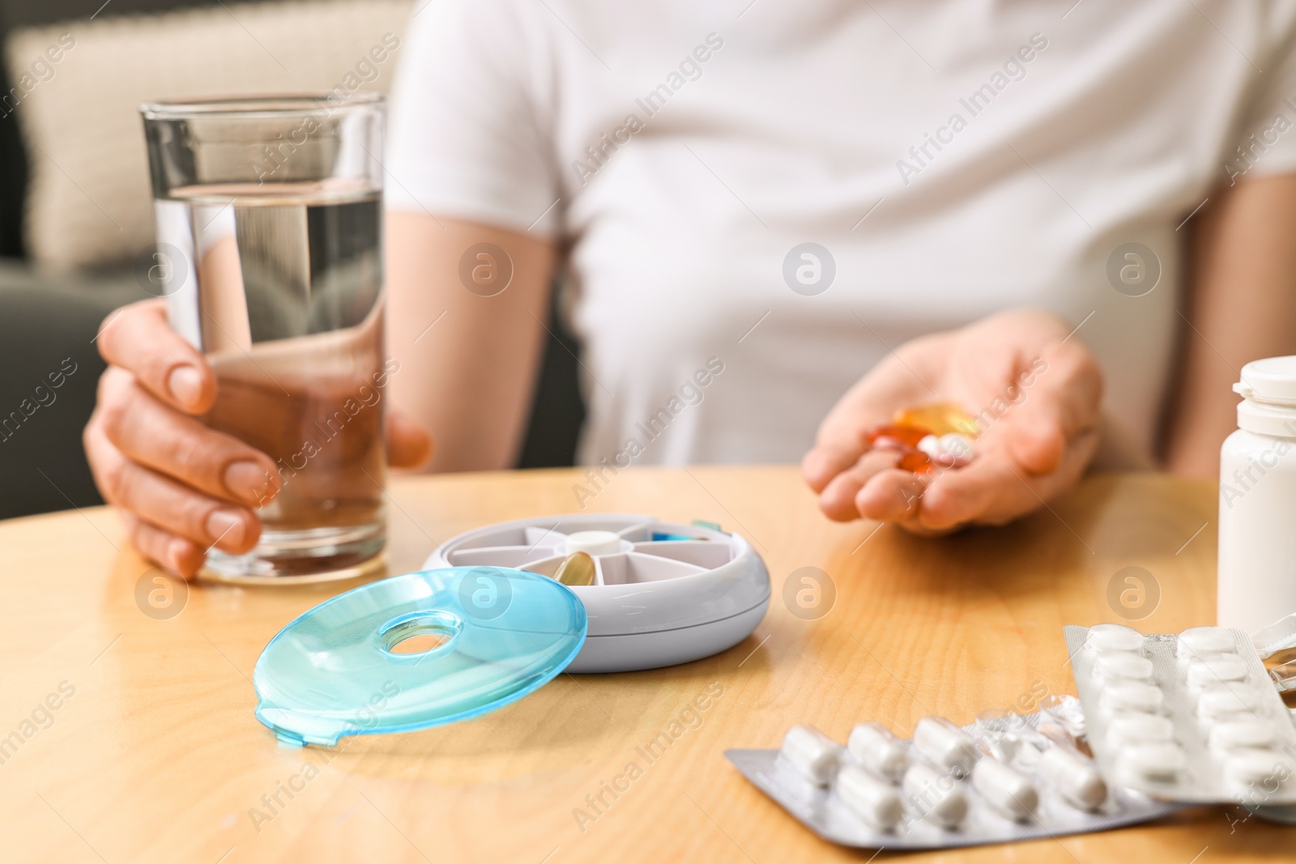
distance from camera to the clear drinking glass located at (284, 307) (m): 0.518
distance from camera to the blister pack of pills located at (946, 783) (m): 0.381
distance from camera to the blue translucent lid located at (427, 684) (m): 0.419
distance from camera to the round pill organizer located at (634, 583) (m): 0.471
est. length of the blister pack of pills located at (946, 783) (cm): 9.9
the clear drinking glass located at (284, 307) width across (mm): 64
